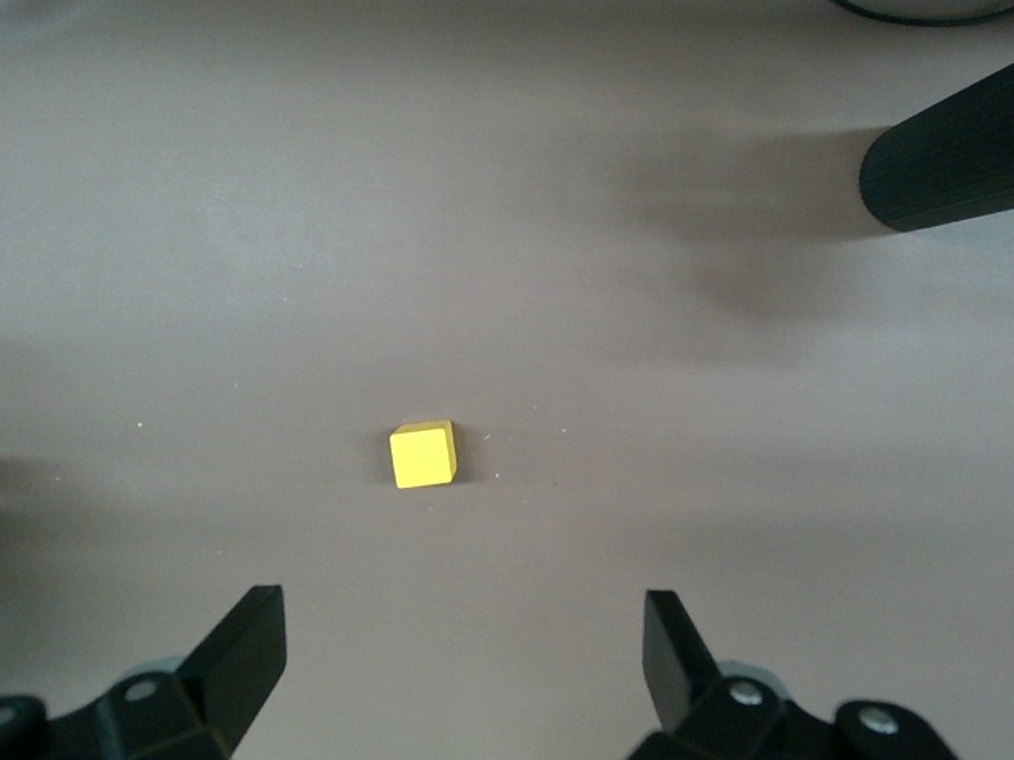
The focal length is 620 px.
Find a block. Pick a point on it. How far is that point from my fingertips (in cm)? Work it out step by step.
Where the fingertips would meet: pixel (470, 605), depth ≈ 16.4 cm
Block: pixel (422, 456), depth ≈ 53.6 cm
Forward = object depth - fingertip depth = 53.6 - 16.4 = 37.2 cm
Right of the fingertips ≈ -6.7 cm
Down from the fingertips ≈ 0.5 cm
Total distance = √(forward² + right² + down²) = √(37.2² + (-6.7)² + 0.5²) = 37.8 cm
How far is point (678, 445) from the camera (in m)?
0.584
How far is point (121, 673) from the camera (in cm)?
62.7
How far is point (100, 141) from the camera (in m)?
0.566
